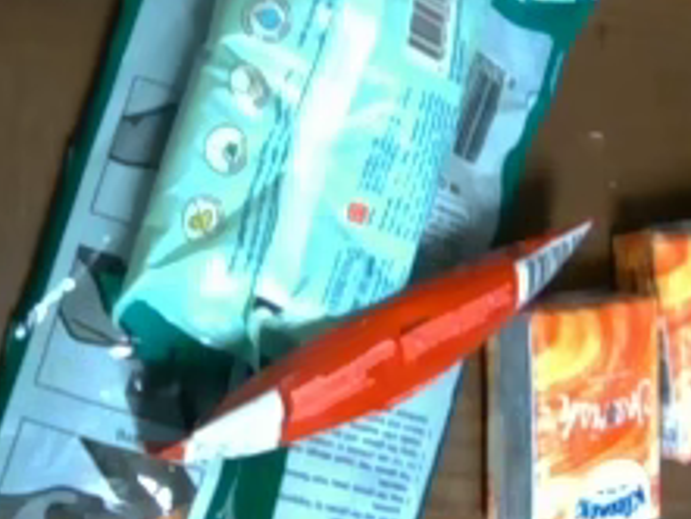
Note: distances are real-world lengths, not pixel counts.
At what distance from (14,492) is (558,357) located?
0.523 feet

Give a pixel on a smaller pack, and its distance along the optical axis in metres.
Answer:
(332, 104), 0.265 metres

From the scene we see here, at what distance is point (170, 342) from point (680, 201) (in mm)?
193

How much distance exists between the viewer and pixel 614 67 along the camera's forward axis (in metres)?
0.348

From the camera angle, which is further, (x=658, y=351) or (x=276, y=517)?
(x=658, y=351)

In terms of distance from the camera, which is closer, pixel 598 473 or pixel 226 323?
pixel 226 323

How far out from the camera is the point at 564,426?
311 millimetres

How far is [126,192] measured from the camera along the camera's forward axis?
0.859 feet

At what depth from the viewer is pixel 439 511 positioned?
0.327m

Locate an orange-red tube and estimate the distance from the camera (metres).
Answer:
(376,342), 0.269 metres

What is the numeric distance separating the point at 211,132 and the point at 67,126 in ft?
0.140

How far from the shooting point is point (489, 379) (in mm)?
327

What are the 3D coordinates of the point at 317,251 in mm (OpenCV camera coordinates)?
(-8, -2, 265)

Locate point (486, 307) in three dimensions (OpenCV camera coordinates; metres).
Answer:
(0.038, 0.013, 0.288)

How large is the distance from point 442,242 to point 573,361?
0.053m

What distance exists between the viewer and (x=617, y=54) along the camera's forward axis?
0.349 meters

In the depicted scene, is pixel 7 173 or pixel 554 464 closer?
pixel 7 173

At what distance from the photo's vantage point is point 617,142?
350 mm

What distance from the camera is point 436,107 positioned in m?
0.275
